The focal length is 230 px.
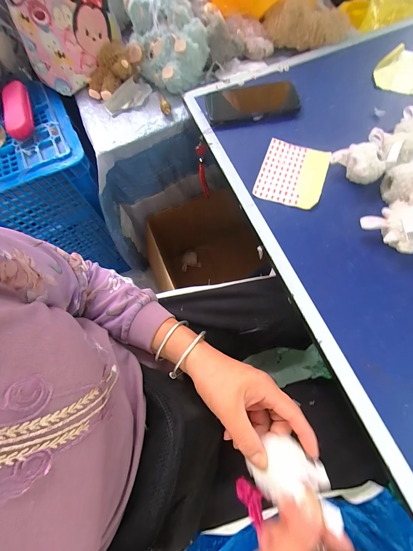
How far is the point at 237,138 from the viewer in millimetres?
428

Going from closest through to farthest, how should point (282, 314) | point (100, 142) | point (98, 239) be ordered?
point (282, 314) → point (100, 142) → point (98, 239)

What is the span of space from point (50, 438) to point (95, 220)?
1.787 feet

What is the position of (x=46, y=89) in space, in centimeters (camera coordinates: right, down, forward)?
(-34.8, -40.4, 51.1)

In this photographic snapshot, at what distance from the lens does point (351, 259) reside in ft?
1.036

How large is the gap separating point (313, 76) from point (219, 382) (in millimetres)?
557

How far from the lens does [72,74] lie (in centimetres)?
48.3

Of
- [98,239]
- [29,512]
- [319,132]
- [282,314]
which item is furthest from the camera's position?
[98,239]

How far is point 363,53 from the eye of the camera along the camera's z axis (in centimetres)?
45.1

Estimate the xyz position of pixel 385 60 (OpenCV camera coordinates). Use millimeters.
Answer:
(342, -410, 448)

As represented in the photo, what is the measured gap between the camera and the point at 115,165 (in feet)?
1.615

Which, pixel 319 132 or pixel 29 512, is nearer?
pixel 29 512

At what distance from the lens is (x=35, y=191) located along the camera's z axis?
1.575 ft

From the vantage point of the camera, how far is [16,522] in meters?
0.146

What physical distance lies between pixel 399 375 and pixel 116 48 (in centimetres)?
73.0

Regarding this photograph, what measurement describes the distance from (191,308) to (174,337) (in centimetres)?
12.5

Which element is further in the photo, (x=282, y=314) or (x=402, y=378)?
(x=282, y=314)

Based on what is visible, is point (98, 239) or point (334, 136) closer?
point (334, 136)

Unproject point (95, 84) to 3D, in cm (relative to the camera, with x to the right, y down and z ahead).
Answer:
(-22.7, -39.2, 48.1)

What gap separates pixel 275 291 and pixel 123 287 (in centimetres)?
23.8

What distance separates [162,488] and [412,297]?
37.1 centimetres

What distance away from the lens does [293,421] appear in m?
0.247

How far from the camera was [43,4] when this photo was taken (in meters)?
0.390
